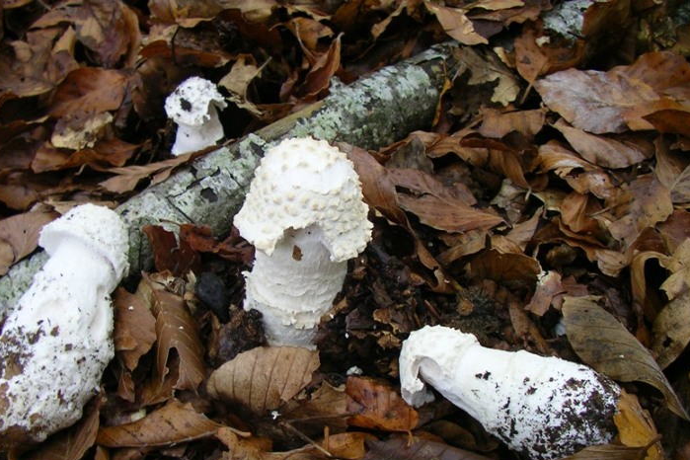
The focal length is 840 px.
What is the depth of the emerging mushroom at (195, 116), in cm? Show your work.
Edge pixels: (194, 76), (194, 152)
True size ~ 5.5 cm
Apparent size = 152 - 76 = 76 px
Depth = focal length * true size / apparent size = 840 * 5.5 / 76 = 60.8 cm
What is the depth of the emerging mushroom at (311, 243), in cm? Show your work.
Edge pixels: (353, 164), (264, 332)
True size ~ 9.9 cm
Apparent size = sqrt((353 - 264)**2 + (332 - 164)**2) = 190 px
Depth = focal length * true size / apparent size = 840 * 9.9 / 190 = 43.8 cm
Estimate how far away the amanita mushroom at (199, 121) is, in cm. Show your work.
Edge pixels: (194, 76), (194, 152)
True size ~ 5.5 cm
Apparent size = 152 - 76 = 76 px
Depth = focal length * true size / apparent size = 840 * 5.5 / 76 = 60.8 cm
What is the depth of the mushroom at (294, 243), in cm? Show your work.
Edge pixels: (353, 164), (264, 332)
True size ~ 9.9 cm
Apparent size = sqrt((353 - 264)**2 + (332 - 164)**2) = 190 px
Depth = focal length * true size / apparent size = 840 * 9.9 / 190 = 43.8 cm
